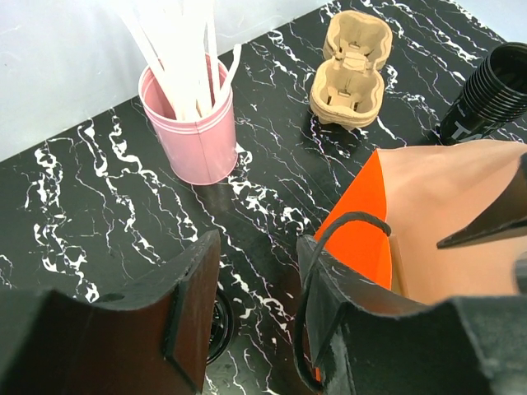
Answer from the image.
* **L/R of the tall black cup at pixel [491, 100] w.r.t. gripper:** right
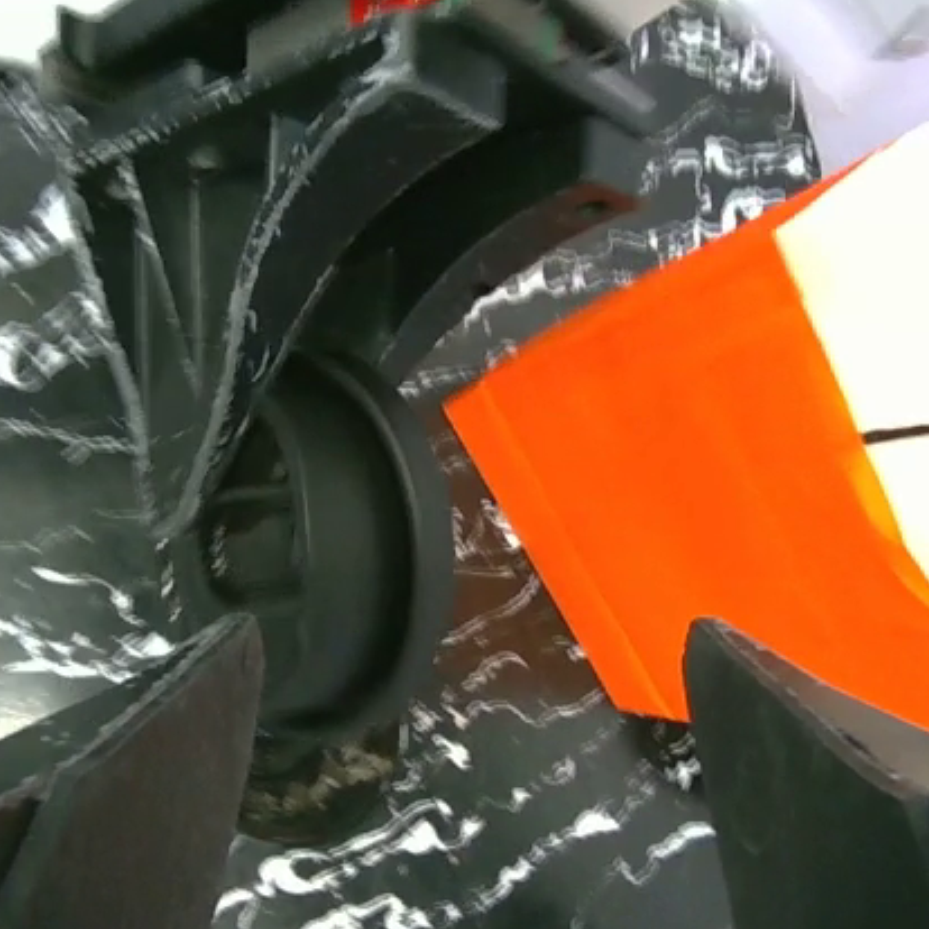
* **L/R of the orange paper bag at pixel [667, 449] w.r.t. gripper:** right
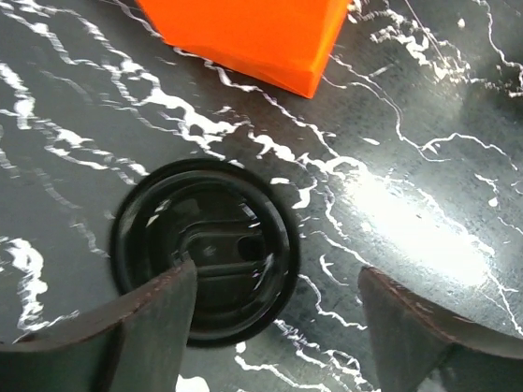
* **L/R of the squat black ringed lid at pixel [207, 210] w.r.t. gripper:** left
